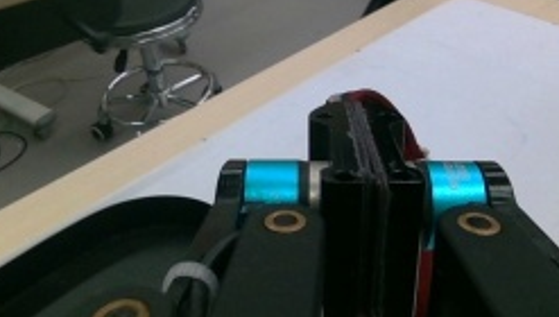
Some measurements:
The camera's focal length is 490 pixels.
1. How far off is pixel (274, 35) from whoever took this picture? (in m) Tell me briefly.
About 1.97 m.
2. Pixel (535, 7) is how far from the camera? (in m) Tell me briefly.
Close to 0.60 m.
3. How far into the scene is pixel (216, 71), counting from the camera? (in m) Answer in a sentence.
Pixel (216, 71) sits about 1.77 m away.
4. what is distance of pixel (78, 103) to the camera
(in m) Answer in a sentence.
That's 1.68 m.
5. Which has the larger distance to the camera, pixel (209, 41) or pixel (403, 26)? Answer in a sentence.
Pixel (209, 41) is the more distant one.
